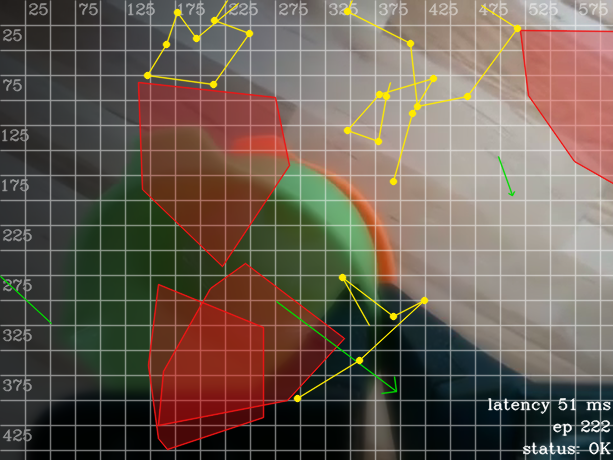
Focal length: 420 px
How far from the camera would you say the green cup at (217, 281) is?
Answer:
14.2 cm
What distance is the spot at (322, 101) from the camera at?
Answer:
18.8 cm
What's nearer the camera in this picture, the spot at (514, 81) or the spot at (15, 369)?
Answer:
the spot at (514, 81)
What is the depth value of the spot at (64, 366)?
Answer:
23.6 cm
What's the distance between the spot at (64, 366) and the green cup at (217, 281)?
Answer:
15.2 cm
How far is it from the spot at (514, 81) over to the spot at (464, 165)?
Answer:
4.1 cm
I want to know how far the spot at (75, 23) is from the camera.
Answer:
20.0 cm
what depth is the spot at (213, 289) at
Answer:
14.2 cm
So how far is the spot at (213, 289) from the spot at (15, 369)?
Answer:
17.5 cm
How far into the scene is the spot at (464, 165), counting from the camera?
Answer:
18.2 cm
